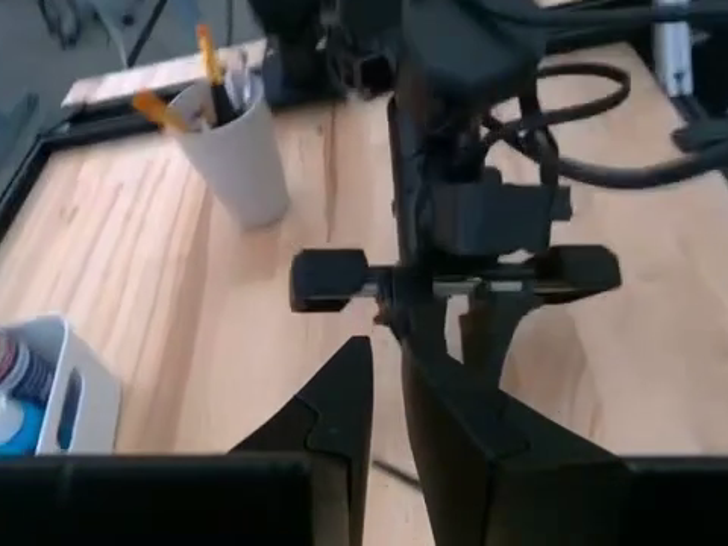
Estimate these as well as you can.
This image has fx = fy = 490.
1. Please compare the surface at (126, 99) and the surface at (282, 182) and say which is nearer to the camera. Answer in a sentence.
Pretty sure it's the surface at (282, 182).
2. I'd like the distance from the camera to the surface at (319, 440). Tell me briefly.
6.2cm.
3. Tell me if the surface at (715, 433) is beyond 50cm from the camera.
no
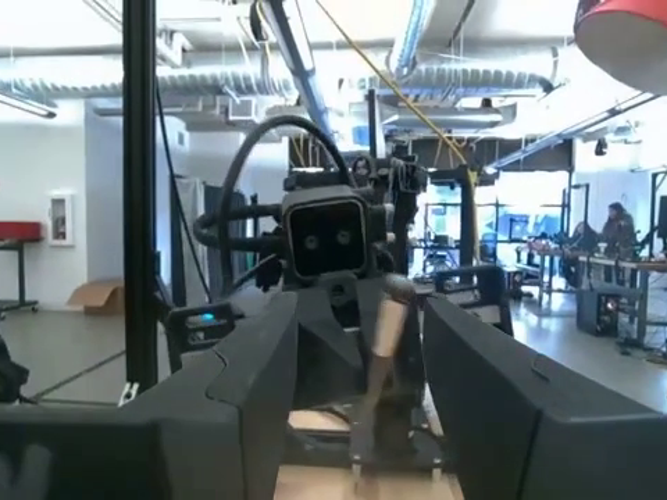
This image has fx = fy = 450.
4. Please compare the surface at (78, 315) and the surface at (666, 363) and say which is nearer to the camera. Answer in a sentence.
Pretty sure it's the surface at (666, 363).
5. I'd like the distance from the camera to the surface at (544, 264). Tell me briefly.
539.7cm.
6. Tell me if the surface at (91, 339) is beyond 800cm from the camera.
no
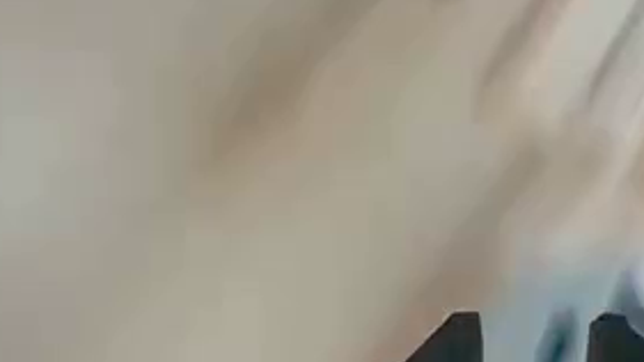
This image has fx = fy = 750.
7. Please compare the surface at (633, 3) and the surface at (230, 266) and say which is nearer to the camera. Answer in a sentence.
Pretty sure it's the surface at (230, 266).
8. I'd like the distance from the camera to the surface at (81, 163). Tell me briefly.
28.0cm.
9. Tell me if the surface at (14, 161) is beyond 40cm from the camera.
no
